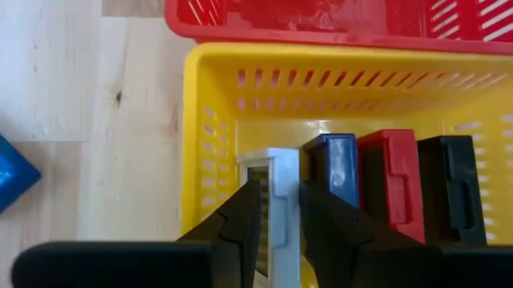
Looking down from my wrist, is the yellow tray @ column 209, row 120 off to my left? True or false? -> true
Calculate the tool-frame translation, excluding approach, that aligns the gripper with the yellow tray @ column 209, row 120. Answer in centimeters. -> You'd move 3.0 centimeters left and 2.8 centimeters up.
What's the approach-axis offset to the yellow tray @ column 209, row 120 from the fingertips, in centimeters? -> The yellow tray @ column 209, row 120: 0.6 centimeters.
